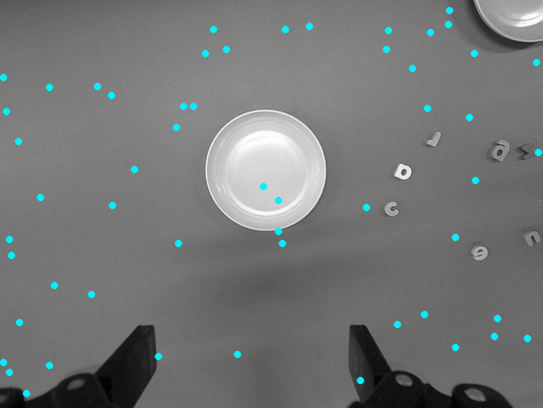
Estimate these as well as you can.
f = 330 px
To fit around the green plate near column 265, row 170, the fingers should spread 198 mm.
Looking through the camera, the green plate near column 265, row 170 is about 557 mm away.
